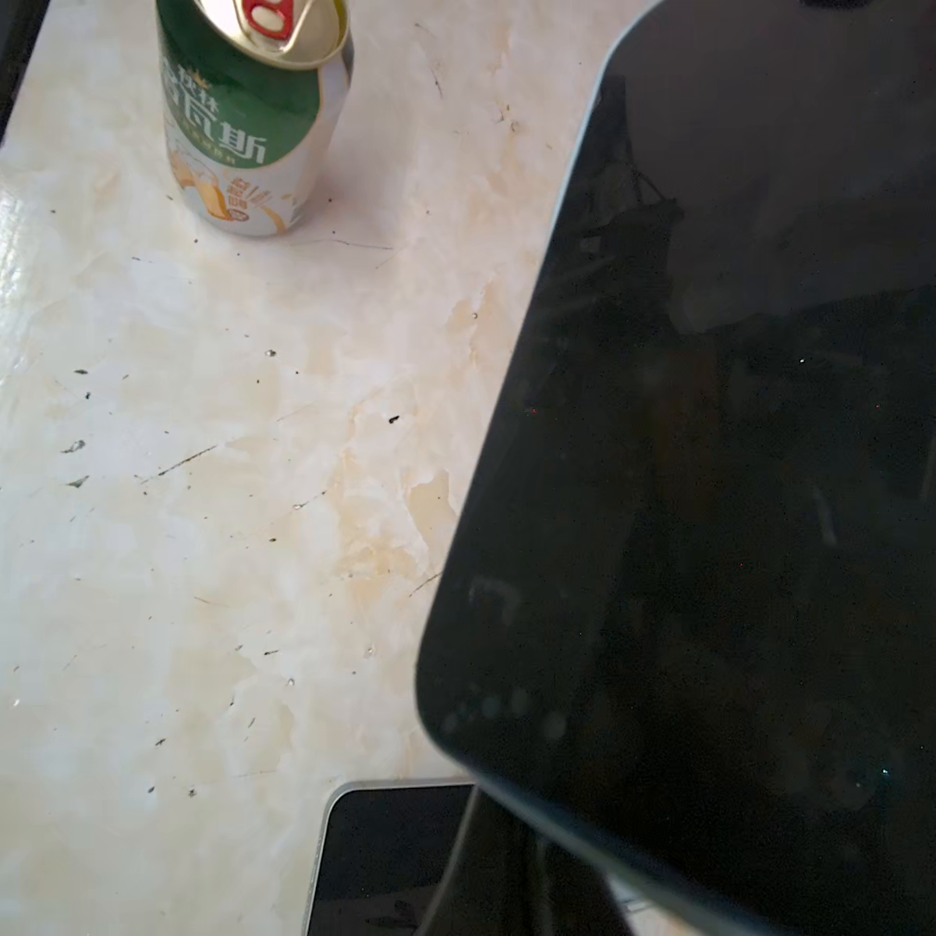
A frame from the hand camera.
| the can at (255, 60) lateral displacement from the fingertips | Left 0.093 meters |
| the can at (255, 60) approach depth from the jaw tips | 0.149 meters |
